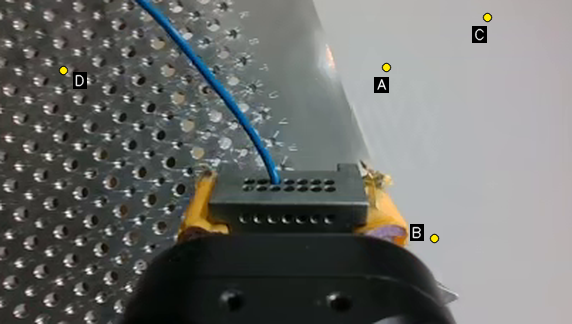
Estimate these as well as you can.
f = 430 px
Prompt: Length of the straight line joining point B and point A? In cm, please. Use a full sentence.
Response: A string stretched from point B to point A would measure 13.9 centimeters.

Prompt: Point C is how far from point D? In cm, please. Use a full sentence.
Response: The straight-line distance between point D and point C is 32.7 centimeters.

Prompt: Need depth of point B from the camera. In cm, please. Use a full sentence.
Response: From the viewpoint of this photo, point B is 33.4 centimeters away.

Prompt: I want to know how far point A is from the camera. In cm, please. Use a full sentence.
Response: From the lens, point A is about 33.9 centimeters away.

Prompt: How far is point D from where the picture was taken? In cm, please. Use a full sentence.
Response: In camera coordinates, point D has a depth of 30.9 centimeters.

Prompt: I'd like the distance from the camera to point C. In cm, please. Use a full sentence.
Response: Seen from the camera, point C lies at a depth of 34.9 centimeters.

